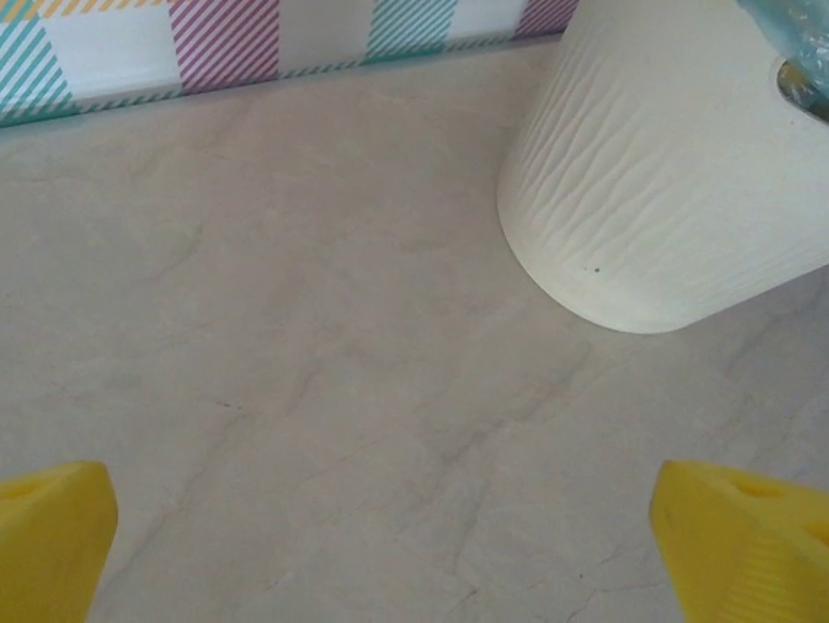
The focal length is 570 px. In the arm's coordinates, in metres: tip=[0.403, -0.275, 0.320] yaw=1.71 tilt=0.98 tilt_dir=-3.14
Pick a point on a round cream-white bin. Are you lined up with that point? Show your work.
Round cream-white bin: pixel (669, 189)
Spot straight below the gripper: (286, 566)
Offset right in the picture ≈ 0.188 m
Offset up in the picture ≈ 0.179 m
Picture right, in the arm's axes = (cos(yaw), sin(yaw)) = (cos(1.71), sin(1.71)) = (-0.139, 0.990)
Picture up, in the arm's axes = (-sin(yaw), cos(yaw)) = (-0.990, -0.139)
Move = offset right × picture right + offset up × picture up = 0.188 × (-0.139, 0.990) + 0.179 × (-0.990, -0.139) = (-0.203, 0.161) m
Goal = tip + move = (0.403, -0.275) + (-0.203, 0.161) = (0.200, -0.114) m
Distance to move = √((-0.203)² + 0.161²) = 0.259 m
Lined up (within 0.02 m)? 0.259 ≥ 0.02, so no
